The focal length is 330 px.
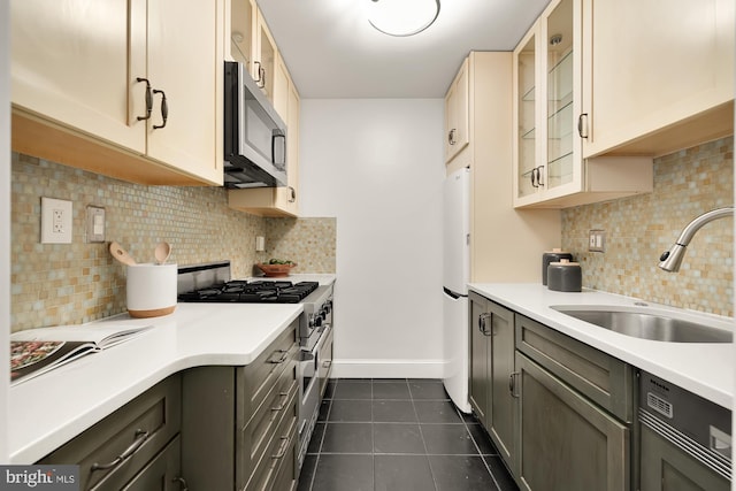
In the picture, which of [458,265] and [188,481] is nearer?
[188,481]

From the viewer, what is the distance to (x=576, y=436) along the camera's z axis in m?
1.05

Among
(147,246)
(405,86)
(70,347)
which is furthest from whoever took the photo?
(405,86)

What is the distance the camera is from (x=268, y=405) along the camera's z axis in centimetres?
104

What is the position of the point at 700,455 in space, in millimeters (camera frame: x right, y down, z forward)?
(671, 424, 669)

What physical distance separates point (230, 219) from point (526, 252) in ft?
6.51

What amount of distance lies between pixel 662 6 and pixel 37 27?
166cm

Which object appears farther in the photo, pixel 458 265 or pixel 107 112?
pixel 458 265

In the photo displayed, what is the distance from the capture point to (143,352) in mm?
806

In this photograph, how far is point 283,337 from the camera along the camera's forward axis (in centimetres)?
122

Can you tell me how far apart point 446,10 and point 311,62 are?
0.98m

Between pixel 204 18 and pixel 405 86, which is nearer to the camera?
pixel 204 18

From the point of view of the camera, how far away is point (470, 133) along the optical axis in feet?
7.38

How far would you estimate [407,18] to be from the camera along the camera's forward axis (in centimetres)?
172

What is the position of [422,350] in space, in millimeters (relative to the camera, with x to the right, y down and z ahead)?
(467, 895, 2840)

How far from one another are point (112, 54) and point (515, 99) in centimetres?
219

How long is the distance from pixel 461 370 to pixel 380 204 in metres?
1.46

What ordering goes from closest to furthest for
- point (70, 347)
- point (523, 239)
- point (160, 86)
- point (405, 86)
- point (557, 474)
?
point (70, 347) < point (160, 86) < point (557, 474) < point (523, 239) < point (405, 86)

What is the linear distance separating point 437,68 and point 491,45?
38 cm

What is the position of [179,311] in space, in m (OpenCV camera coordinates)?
(-0.73, 0.26, 1.30)

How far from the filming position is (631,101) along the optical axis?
120cm

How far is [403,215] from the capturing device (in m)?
2.86

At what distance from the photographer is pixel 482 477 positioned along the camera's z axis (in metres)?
1.63
